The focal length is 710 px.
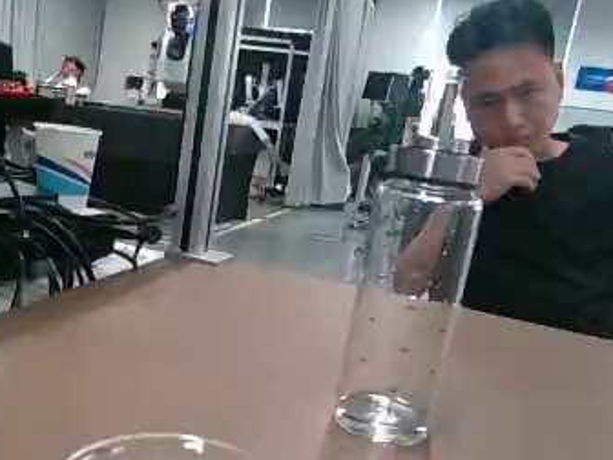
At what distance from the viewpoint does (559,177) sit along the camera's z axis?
1.362 m

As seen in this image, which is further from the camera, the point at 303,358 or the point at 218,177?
the point at 218,177

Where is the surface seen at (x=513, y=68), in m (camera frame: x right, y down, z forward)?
(0.346, -0.271, 1.284)

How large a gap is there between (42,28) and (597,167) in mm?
5708

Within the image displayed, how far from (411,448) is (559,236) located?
1.009 m

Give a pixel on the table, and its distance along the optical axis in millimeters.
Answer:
(573, 444), 450 millimeters

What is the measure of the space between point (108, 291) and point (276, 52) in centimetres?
597.9

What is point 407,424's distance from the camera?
405mm

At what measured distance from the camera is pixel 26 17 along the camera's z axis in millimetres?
5955

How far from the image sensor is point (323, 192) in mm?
6779

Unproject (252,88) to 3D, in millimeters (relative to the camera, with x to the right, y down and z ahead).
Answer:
(-495, -1243, 6382)

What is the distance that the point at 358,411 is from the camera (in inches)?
16.12

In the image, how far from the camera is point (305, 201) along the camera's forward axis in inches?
259.93

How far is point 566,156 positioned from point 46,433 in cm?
123.6

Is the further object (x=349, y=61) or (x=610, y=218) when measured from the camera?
(x=349, y=61)

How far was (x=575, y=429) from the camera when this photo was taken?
47.5cm

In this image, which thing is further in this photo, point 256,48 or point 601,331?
point 256,48

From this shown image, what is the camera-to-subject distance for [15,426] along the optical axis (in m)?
0.338
